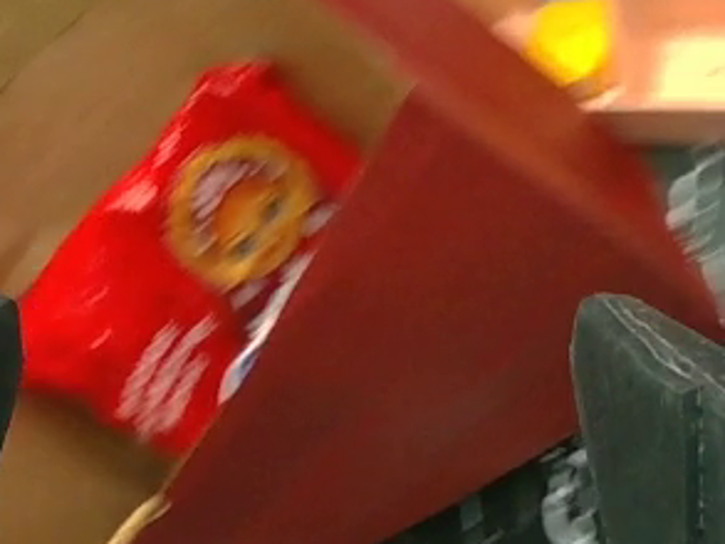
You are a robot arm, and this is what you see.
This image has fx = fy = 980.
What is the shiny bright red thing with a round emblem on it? A packaged product in a red wrapper
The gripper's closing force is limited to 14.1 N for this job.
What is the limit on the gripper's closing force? 14.1 N
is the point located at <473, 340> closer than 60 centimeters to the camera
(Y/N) Y.
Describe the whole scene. A glossy red package with a yellow round emblem and pale lettering lies against a brown surface on the left, partly hidden by a large dark red panel. Dark grey gripper fingers show at the left and right edges, and a bright yellow object sits near a pinkish surface at the top right. The picture is blurred by motion.
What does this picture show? A blurry close view of a shiny red package with a round yellow emblem, next to a dark red panel, with dark gripper fingers at the edges.
